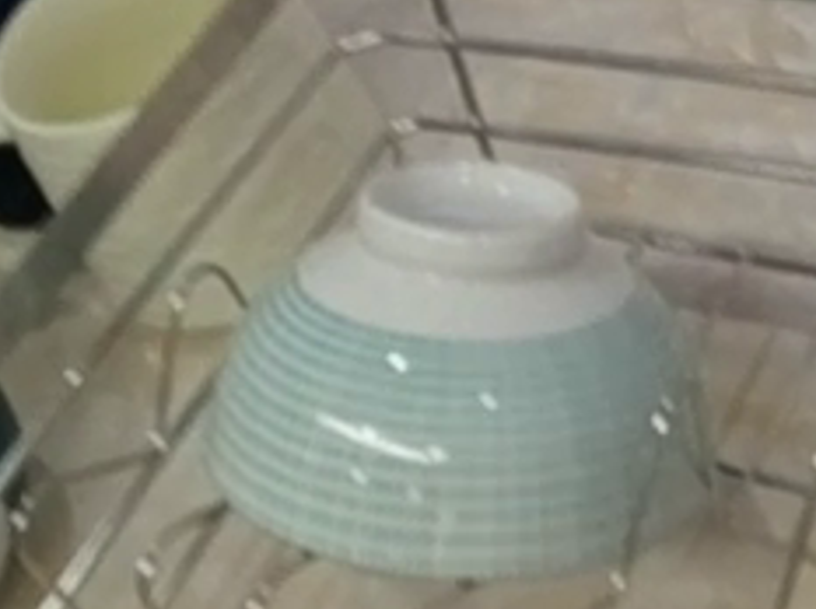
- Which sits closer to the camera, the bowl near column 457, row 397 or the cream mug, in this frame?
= bowl
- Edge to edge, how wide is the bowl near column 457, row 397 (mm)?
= 95
